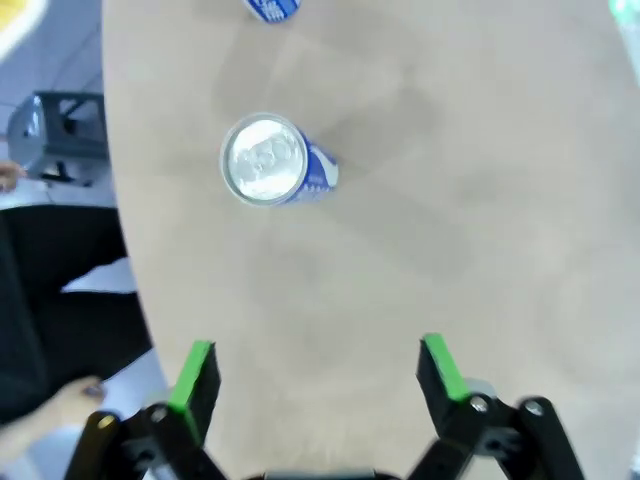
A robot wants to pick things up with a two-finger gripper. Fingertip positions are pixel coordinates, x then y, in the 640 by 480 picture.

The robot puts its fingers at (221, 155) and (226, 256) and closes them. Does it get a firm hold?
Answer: No

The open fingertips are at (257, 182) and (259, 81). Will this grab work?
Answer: No

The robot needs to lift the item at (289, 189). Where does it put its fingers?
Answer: [[262, 218], [295, 108]]

